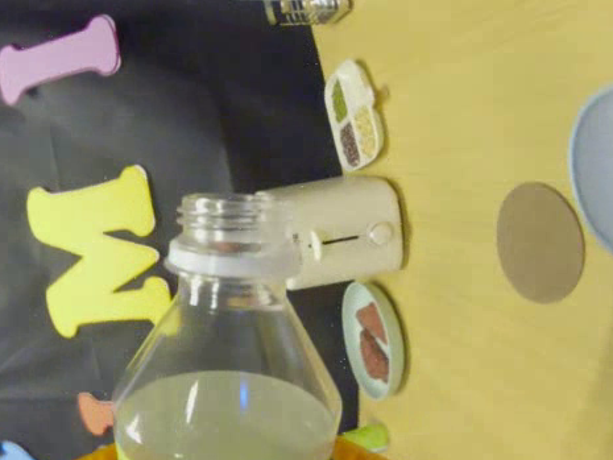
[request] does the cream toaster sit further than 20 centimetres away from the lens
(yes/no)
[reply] yes
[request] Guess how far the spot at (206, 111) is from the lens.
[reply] approx. 71.8 centimetres
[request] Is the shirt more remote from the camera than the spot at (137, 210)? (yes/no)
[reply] not in view
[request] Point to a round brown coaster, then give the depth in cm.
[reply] (538, 241), 32.4 centimetres
